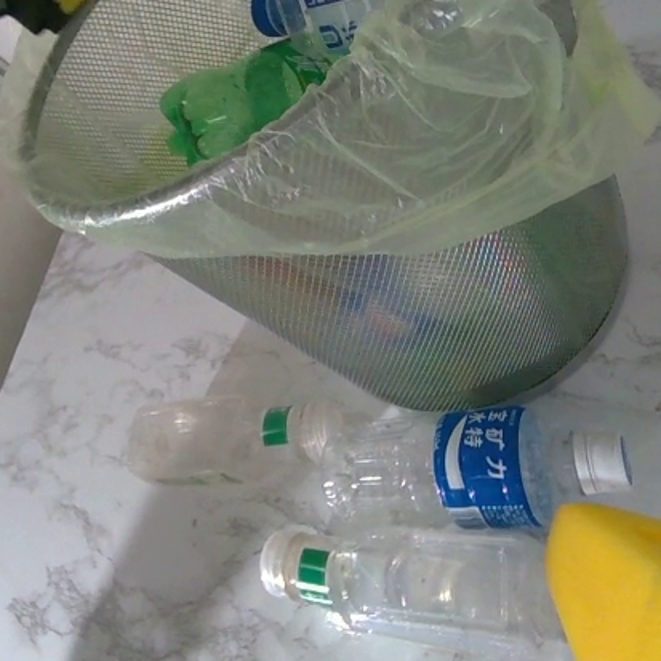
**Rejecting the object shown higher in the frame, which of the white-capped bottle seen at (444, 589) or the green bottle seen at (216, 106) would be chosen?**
the white-capped bottle

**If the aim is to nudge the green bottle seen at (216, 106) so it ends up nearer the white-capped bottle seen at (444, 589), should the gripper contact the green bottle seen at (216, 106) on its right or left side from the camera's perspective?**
left

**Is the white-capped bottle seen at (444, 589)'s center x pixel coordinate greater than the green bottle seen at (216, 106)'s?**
yes

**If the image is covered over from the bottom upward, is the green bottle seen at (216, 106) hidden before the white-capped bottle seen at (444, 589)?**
no

